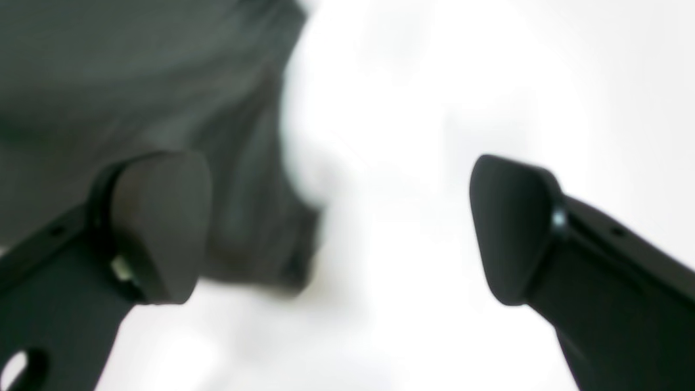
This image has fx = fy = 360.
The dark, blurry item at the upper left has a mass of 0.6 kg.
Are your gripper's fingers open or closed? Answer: Your gripper's fingers are open, with a wide gap between them.
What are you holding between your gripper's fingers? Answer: Nothing.
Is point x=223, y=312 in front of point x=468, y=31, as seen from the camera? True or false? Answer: True
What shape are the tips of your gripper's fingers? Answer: Blunt with rounded corners.
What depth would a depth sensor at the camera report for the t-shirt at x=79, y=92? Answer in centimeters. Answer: Approx. 17.7 cm
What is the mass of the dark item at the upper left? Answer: The dark item at the upper left has a mass of 0.6 kg.
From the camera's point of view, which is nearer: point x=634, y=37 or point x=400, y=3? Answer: Point x=400, y=3
